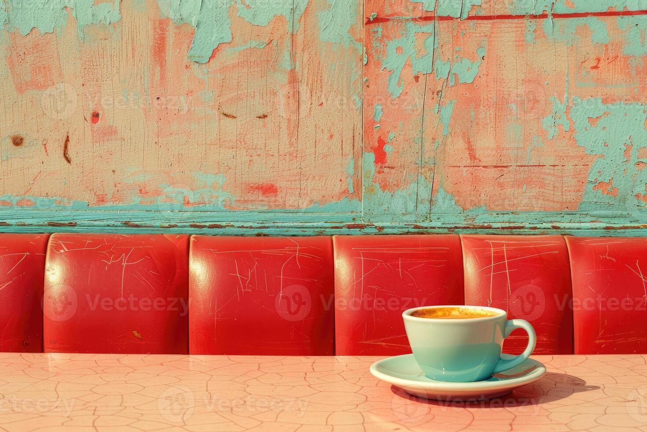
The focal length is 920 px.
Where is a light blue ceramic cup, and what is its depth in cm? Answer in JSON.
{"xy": [465, 344], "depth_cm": 78.1}
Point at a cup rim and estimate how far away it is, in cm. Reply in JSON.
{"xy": [447, 321], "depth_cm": 77.7}
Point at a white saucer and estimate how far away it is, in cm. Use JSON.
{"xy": [455, 390], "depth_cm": 76.0}
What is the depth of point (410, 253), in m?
1.15
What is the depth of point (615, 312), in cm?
112.1
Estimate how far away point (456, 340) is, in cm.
78.0
